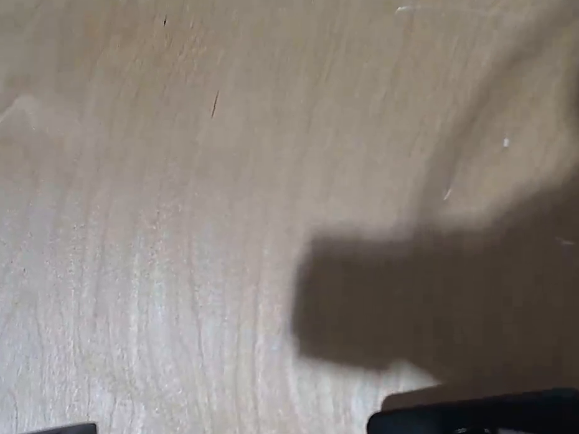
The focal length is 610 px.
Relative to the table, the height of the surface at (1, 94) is 0.000 metres.
